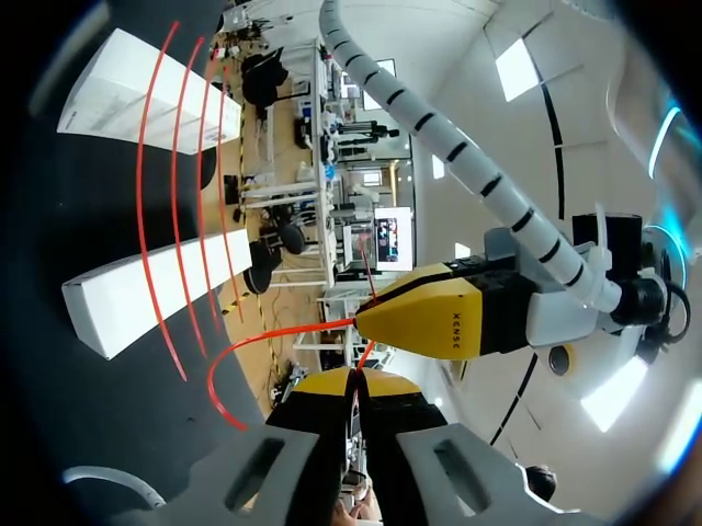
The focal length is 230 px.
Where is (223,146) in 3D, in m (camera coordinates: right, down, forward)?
(-1.057, -0.966, 1.422)

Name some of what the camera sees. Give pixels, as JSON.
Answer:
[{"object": "looping red strand", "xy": [296, 329]}]

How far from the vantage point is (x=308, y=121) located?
10.686ft

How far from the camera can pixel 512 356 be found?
1985 mm

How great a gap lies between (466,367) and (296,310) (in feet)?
9.297

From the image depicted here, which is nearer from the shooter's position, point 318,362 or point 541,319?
point 541,319

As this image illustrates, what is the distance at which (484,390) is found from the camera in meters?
2.544

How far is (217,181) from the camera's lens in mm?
1419

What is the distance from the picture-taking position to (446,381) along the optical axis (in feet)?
12.659

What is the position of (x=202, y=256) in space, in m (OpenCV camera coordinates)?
(-0.179, -0.013, 0.225)

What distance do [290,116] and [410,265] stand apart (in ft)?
9.463

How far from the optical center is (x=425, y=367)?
5198 mm

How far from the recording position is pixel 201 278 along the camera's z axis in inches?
8.73

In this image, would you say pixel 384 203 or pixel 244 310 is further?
pixel 384 203

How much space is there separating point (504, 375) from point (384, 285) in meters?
3.130

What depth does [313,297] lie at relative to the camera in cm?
413.5

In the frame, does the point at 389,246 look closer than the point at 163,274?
No

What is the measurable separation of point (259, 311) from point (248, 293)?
0.893ft
